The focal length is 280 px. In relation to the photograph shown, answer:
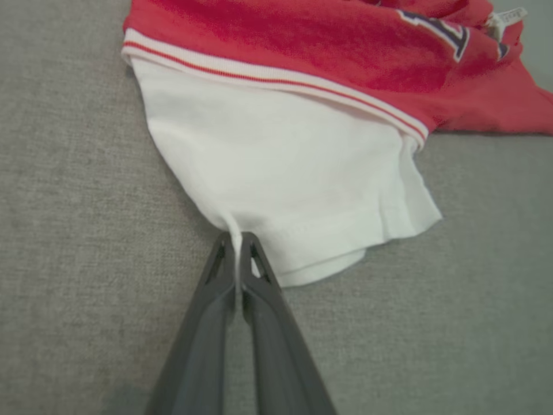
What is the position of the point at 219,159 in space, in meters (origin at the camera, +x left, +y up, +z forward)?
(0.025, 0.021, 0.122)

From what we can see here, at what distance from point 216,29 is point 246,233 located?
117 millimetres

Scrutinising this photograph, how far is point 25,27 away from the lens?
0.121 meters

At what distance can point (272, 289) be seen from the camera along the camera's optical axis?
7.6 cm

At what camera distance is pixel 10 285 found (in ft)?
0.252

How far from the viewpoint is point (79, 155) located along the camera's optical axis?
0.101m

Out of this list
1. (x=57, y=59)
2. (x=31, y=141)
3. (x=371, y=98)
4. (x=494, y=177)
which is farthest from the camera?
(x=494, y=177)

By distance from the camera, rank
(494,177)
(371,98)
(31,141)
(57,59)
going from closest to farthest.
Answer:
(31,141) → (57,59) → (371,98) → (494,177)

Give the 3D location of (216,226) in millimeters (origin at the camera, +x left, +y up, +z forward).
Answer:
(23, -7, 106)

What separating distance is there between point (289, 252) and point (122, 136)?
83mm

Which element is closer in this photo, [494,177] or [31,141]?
[31,141]

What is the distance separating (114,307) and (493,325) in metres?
0.173

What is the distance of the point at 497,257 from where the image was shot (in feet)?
0.544

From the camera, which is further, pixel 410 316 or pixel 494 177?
pixel 494 177

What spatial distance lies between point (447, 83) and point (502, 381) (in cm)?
18.2

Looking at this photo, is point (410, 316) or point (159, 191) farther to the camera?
point (410, 316)

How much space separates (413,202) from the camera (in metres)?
0.141

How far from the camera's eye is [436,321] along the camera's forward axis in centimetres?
13.4

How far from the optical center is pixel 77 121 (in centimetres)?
10.7

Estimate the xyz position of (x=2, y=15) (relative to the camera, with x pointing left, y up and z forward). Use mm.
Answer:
(133, 95, 121)

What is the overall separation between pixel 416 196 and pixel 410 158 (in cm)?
2.1

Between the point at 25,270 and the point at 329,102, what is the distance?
151 mm

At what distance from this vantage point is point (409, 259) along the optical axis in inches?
5.56
